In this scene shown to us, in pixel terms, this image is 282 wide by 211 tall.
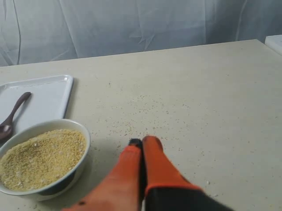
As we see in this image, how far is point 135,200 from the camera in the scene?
0.212 ft

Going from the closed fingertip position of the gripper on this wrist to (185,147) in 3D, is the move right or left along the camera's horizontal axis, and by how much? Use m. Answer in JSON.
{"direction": "right", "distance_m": 0.069}

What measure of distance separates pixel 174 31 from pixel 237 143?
0.517 m

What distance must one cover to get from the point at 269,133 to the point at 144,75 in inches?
11.81

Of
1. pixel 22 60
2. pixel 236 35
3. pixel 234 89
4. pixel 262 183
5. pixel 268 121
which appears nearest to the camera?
pixel 262 183

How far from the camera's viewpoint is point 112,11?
726 millimetres

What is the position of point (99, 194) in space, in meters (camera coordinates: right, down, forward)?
(-0.013, 0.031, 0.068)

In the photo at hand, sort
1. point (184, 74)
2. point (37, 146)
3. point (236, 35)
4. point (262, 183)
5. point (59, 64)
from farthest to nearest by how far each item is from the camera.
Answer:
point (236, 35)
point (59, 64)
point (184, 74)
point (37, 146)
point (262, 183)

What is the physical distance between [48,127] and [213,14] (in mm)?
630

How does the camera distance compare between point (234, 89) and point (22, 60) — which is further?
point (22, 60)

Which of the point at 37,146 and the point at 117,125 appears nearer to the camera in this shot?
the point at 37,146

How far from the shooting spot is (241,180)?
0.289 m

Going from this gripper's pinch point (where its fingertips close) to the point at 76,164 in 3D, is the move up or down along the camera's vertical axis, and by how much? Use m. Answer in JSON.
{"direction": "down", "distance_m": 0.053}

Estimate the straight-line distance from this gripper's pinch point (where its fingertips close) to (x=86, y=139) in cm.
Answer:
20.4

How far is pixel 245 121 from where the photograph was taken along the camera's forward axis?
14.93 inches

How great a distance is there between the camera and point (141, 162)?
9.5cm

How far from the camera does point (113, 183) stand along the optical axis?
0.247ft

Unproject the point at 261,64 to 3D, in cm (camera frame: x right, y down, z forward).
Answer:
(29.7, -8.0, 53.8)

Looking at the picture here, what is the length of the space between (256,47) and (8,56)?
87.2 centimetres

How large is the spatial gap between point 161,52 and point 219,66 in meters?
0.185

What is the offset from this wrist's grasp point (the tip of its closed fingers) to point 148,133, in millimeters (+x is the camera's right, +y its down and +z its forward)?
(13, 31, 257)

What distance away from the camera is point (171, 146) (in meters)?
0.347

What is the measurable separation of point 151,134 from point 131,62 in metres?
0.299

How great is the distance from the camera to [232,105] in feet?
1.368

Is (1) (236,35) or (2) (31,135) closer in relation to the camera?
(2) (31,135)

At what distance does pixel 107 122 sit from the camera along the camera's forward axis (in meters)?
0.410

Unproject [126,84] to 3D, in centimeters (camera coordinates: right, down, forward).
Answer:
(-3.3, -3.0, 51.9)
